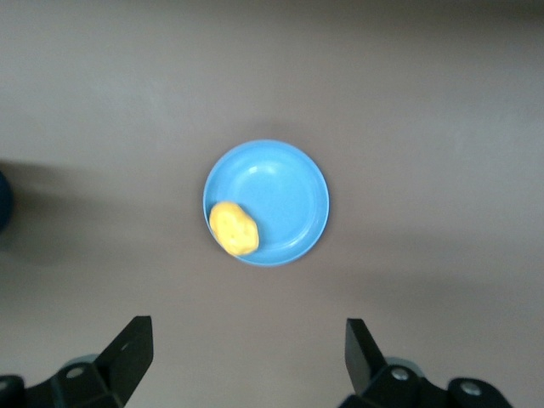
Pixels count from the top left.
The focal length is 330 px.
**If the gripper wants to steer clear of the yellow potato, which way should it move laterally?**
right

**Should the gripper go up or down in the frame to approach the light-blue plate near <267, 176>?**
up

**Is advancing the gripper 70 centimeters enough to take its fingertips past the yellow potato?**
yes

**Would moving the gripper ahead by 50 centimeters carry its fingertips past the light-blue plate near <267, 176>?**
yes

